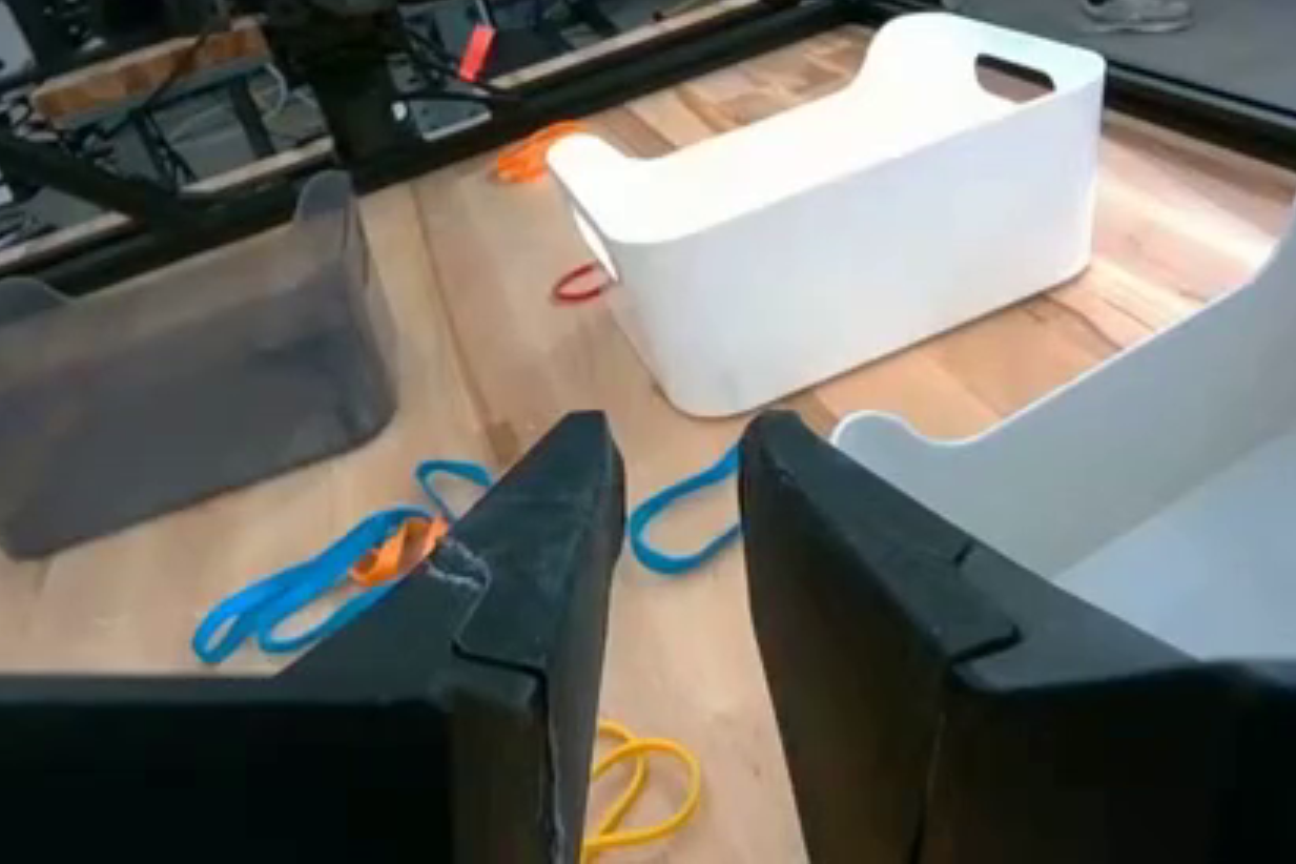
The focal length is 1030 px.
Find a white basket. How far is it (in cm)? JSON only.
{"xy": [875, 216], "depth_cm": 35.5}
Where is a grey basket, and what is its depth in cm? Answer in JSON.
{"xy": [168, 389], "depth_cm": 40.0}
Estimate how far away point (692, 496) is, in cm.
34.9
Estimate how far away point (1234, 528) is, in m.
0.27
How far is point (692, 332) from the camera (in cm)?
36.1
